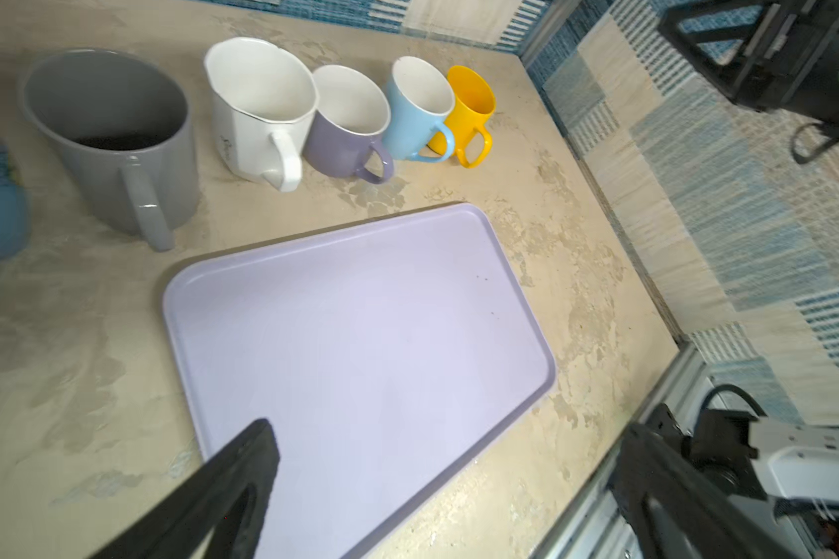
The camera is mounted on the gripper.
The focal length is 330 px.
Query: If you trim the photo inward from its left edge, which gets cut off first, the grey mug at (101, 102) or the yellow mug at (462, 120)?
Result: The grey mug
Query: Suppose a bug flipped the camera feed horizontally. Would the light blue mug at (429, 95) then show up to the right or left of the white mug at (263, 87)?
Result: Left
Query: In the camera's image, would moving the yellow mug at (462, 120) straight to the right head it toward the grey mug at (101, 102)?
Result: No
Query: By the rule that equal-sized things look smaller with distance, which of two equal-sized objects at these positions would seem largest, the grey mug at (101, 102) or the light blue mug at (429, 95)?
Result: The grey mug
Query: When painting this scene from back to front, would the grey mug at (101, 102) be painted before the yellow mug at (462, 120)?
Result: No
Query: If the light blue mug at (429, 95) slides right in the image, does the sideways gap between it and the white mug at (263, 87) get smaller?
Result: No
